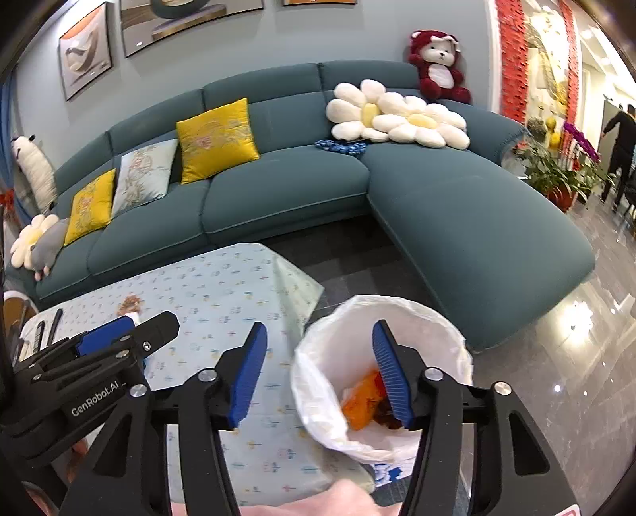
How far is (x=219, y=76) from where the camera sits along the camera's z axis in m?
1.09

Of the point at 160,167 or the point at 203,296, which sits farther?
the point at 160,167

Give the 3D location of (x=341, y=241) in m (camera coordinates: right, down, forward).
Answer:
(0.111, -0.128, 1.226)

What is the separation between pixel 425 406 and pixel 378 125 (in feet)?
4.52

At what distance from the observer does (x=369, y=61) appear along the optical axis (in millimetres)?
1150

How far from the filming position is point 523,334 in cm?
72.3

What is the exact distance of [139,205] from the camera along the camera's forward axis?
3.241 ft

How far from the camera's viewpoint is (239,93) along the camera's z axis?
1114mm

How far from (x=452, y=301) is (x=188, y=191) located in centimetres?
114.9

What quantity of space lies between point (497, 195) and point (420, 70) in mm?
1236

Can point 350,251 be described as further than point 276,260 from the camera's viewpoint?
Yes

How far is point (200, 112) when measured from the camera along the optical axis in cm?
112.6

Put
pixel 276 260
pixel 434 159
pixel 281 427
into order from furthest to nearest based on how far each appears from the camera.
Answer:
pixel 434 159 > pixel 276 260 > pixel 281 427

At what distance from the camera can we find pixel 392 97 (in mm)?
1126

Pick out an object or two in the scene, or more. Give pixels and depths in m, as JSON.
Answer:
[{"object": "teal corner sofa", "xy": [301, 186], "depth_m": 0.916}, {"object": "orange wrapper", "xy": [364, 399], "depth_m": 0.369}, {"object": "bin", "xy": [338, 345], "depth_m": 0.398}]

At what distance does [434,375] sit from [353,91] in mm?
1506

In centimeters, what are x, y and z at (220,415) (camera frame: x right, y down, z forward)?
(-3.1, 4.7, 6.4)

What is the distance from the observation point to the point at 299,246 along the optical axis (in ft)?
4.04
